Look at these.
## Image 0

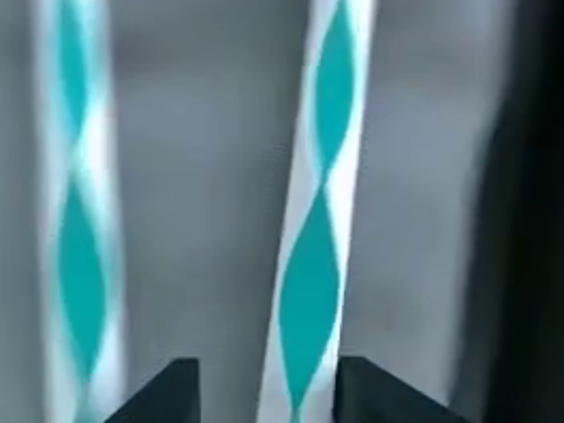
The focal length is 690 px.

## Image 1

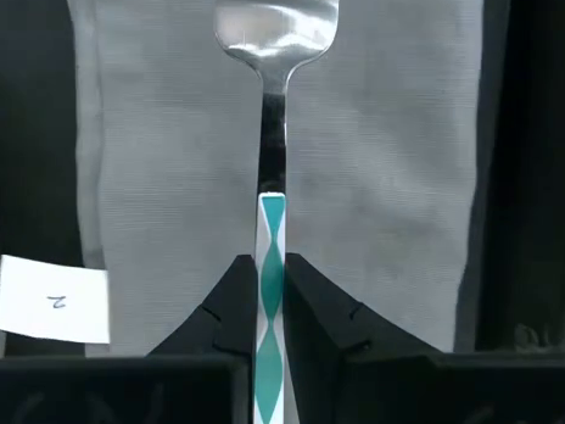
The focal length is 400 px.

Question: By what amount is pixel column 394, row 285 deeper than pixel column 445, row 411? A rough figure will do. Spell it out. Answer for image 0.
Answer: One inch

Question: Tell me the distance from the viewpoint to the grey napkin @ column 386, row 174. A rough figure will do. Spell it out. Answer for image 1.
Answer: Five inches

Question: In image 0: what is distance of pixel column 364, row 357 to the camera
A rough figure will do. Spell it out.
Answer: Four inches

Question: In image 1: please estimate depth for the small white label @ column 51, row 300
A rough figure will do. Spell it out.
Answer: Five inches

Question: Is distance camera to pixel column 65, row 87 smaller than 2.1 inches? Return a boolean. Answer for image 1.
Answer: False

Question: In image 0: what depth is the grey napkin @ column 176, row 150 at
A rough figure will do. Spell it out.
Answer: Four inches

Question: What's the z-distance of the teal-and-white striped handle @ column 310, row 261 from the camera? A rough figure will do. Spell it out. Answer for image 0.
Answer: Four inches

